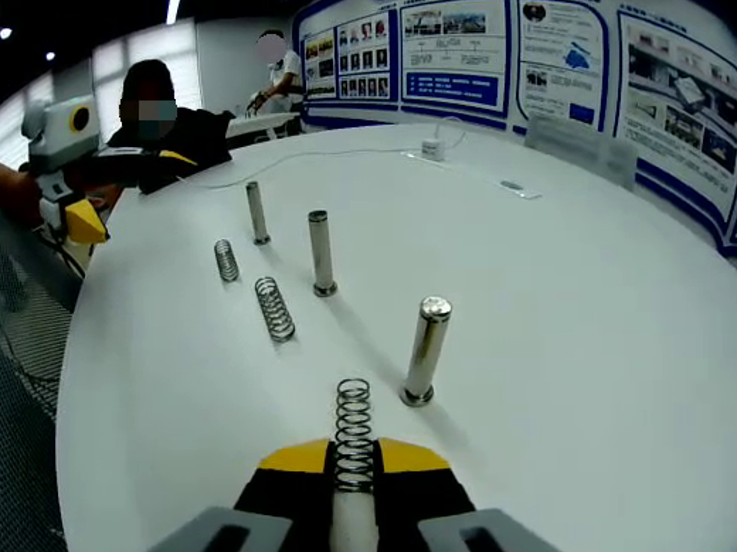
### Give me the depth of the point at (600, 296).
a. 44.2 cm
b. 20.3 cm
b

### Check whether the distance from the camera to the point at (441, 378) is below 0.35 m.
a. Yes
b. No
a

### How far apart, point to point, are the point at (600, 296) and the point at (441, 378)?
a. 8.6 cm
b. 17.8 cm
b

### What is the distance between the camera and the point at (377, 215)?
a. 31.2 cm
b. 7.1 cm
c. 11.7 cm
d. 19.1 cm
a

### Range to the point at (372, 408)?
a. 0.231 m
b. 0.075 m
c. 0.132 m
c

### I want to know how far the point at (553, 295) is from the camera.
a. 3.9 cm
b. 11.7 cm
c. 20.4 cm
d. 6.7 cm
c

